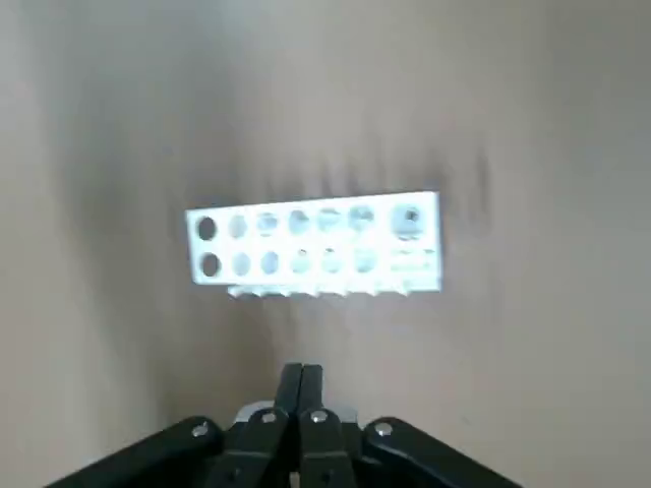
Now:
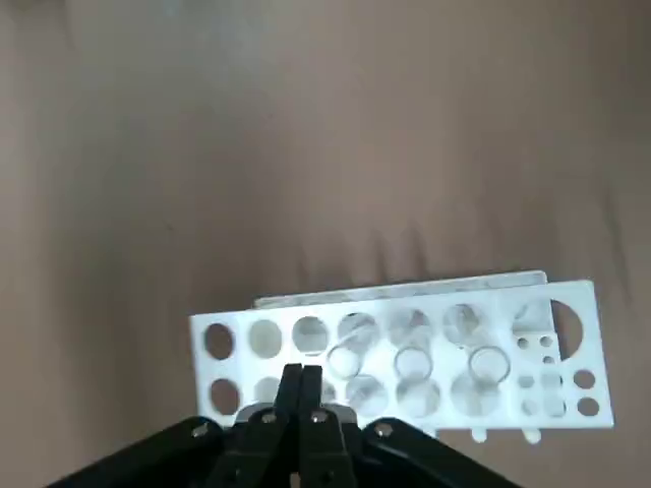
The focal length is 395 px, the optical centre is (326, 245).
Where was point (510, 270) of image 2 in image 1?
[411, 190]
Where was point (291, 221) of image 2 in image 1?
[260, 148]
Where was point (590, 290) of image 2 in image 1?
[434, 198]
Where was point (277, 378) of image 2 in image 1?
[245, 252]
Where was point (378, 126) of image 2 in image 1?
[327, 78]
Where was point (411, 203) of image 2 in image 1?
[347, 139]
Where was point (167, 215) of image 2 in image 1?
[163, 139]
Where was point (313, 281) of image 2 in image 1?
[276, 194]
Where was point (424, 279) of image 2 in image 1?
[353, 194]
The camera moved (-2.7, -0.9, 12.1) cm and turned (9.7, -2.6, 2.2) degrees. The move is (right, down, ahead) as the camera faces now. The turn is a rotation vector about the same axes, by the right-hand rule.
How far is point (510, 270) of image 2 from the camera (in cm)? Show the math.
Same point in image 1: (411, 190)
Lens distortion: small
With the camera's turn undone = (411, 190) rotated by (-9.7, 2.6, -2.2) degrees = (428, 253)
Shift in x = 428 − 510 = -82 px
Pixels from centre = 428 − 326 = 102 px
Depth = (focal length × move right − pixels from centre × move ahead) / shift = (395 × (-2.7) − 102 × 12.1) / (-82) = (-1066.5 − 1234.2) / (-82) = -2300.7 / (-82) = 28.1 cm
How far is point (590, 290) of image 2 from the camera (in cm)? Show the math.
Same point in image 1: (434, 198)
Lens distortion: small
With the camera's turn undone = (434, 198) rotated by (-9.7, 2.6, -2.2) degrees = (452, 260)
Shift in x = 452 − 590 = -138 px
Pixels from centre = 452 − 326 = 126 px
Depth = (focal length × move right − pixels from centre × move ahead) / shift = (395 × (-2.7) − 126 × 12.1) / (-138) = (-1066.5 − 1524.6) / (-138) = -2591.1 / (-138) = 18.8 cm
